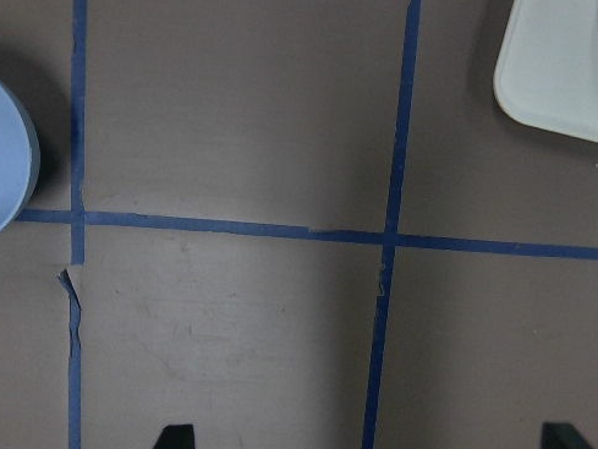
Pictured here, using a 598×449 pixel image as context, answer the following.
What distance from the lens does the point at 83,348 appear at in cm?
45.5

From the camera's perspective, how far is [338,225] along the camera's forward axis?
0.440 m

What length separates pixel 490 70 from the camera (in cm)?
42.2

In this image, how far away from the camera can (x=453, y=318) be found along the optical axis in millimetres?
451

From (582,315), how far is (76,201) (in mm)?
407

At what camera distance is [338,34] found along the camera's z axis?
419 millimetres

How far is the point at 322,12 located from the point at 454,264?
0.709 feet

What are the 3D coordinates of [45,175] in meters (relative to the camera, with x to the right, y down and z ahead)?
(-0.190, -0.037, 0.434)

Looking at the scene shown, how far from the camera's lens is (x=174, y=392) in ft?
1.511

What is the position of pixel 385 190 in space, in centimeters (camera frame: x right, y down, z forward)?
(6.7, -2.6, 43.6)

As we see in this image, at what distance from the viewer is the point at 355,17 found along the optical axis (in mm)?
417

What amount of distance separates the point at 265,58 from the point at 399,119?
109 mm

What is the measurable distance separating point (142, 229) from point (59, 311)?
0.094m

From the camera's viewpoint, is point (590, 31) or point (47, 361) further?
point (47, 361)

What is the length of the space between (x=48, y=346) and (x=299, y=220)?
223 mm

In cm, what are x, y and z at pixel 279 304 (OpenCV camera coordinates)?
(-1.5, 6.3, 44.9)

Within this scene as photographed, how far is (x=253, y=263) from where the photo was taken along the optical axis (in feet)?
1.458

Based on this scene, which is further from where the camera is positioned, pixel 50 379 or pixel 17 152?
pixel 50 379

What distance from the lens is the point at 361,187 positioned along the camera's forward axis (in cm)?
43.5

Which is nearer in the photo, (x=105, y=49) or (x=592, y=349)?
(x=105, y=49)

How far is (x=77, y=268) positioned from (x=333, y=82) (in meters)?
0.242
